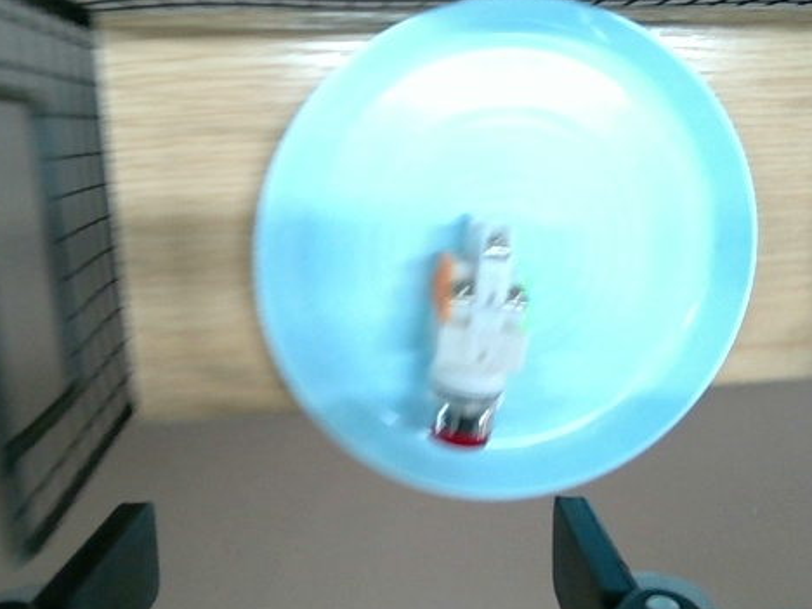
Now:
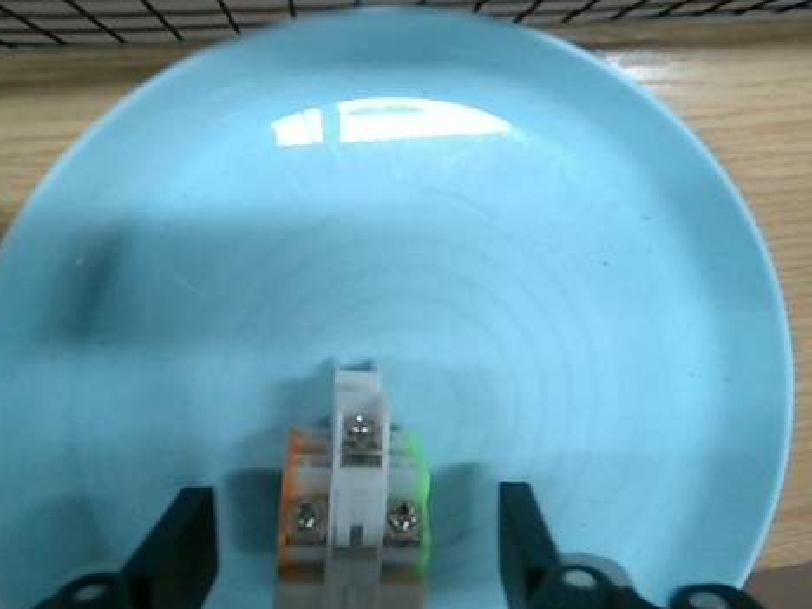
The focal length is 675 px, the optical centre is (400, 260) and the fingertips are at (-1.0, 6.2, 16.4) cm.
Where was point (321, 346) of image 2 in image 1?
[461, 204]
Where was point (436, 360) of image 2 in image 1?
[533, 218]
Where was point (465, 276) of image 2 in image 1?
[557, 167]
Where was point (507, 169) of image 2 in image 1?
[585, 98]
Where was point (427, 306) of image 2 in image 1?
[530, 183]
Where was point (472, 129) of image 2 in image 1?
[565, 71]
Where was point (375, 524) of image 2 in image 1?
[501, 295]
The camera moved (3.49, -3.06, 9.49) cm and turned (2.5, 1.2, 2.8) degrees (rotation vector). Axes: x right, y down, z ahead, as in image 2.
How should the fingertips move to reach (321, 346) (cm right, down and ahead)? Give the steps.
Match in image 1: (461, 204)
Lens distortion: small
With the camera's turn undone = (461, 204) rotated by (-2.5, -1.2, -2.8) degrees = (445, 231)
Disparity in x = 445 − 321 = 124 px
Pixels from centre = 445 − 400 = 45 px
Depth = (focal length × move right − pixels from centre × move ahead) ÷ disparity = (675 × 3.49 − 45 × 9.49) ÷ 124 = (2355.75 − 427.05) ÷ 124 = 1928.7 ÷ 124 = 15.6 cm
Right of the camera = (x − centre x) × depth ÷ focal length = (321 − 400) × 15.6 ÷ 675 = -1.8 cm
Down from the camera = (y − centre y) × depth ÷ focal length = (346 − 260) × 15.6 ÷ 675 = 2.0 cm
From the fingertips = (right, down, depth) − fingertips = (-1.8, 2.0, 15.6) − (-1.0, 6.2, 16.4) = (-0.8, -4.2, -0.8) cm
Between the fingers? no
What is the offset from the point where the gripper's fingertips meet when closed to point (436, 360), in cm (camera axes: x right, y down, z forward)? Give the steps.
Match in image 1: (533, 218)
Lens distortion: small
With the camera's turn undone = (533, 218) rotated by (-2.5, -1.2, -2.8) degrees = (517, 242)
Disparity in y = 242 − 360 = -118 px
Pixels from centre = 242 − 260 = -18 px
Depth = (focal length × move down − pixels from centre × move ahead) ÷ disparity = (675 × (-3.06) − (-18) × 9.49) ÷ (-118) = (-2065.5 − (-170.82)) ÷ (-118) = -1894.68 ÷ (-118) = 16.1 cm
Right of the camera = (x − centre x) × depth ÷ focal length = (436 − 400) × 16.1 ÷ 675 = 0.9 cm
Down from the camera = (y − centre y) × depth ÷ focal length = (360 − 260) × 16.1 ÷ 675 = 2.4 cm
From the fingertips = (right, down, depth) − fingertips = (0.9, 2.4, 16.1) − (-1.0, 6.2, 16.4) = (1.9, -3.8, -0.3) cm
Between the fingers? no
